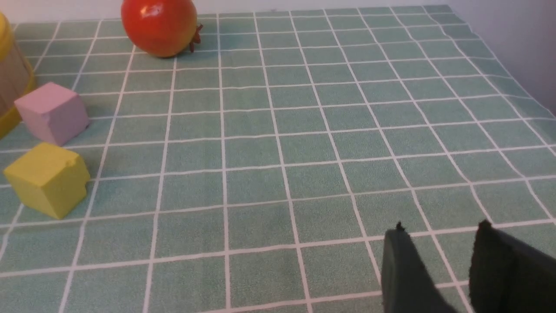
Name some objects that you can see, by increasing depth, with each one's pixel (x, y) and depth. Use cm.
yellow cube: [50, 179]; 26.1 cm
pink cube: [54, 113]; 31.7 cm
yellow wooden object: [17, 78]; 35.1 cm

